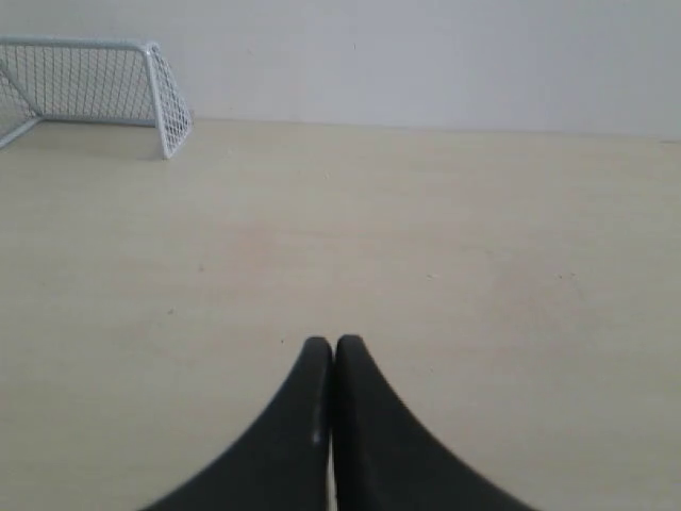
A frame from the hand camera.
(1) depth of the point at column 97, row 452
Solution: about 29.4cm
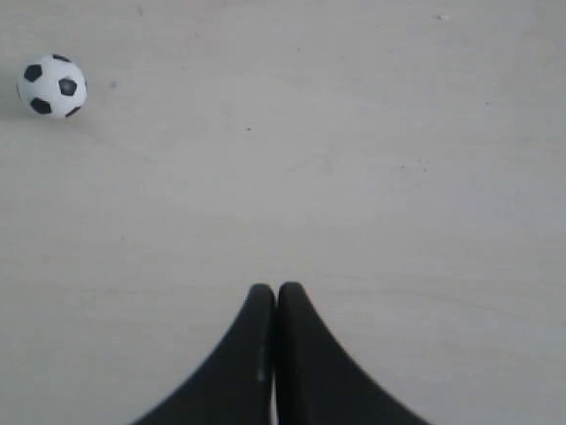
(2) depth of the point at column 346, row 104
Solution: about 28.1cm
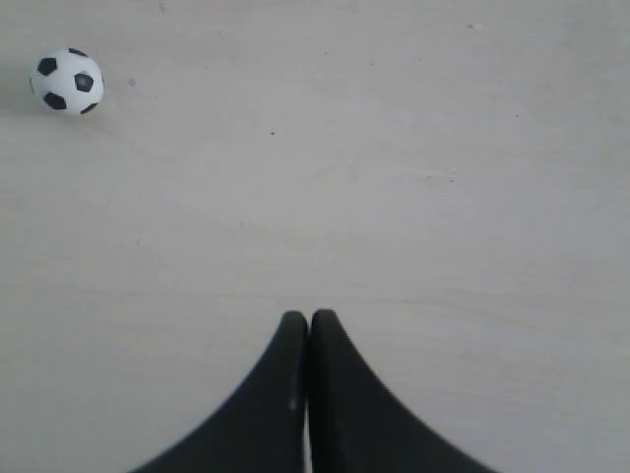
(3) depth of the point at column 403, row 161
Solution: about 27.2cm
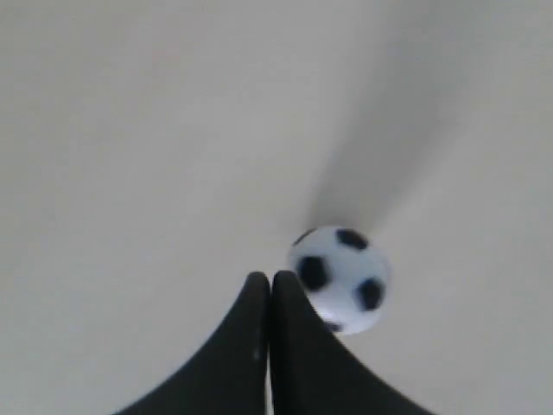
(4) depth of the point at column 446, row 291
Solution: about 17.1cm
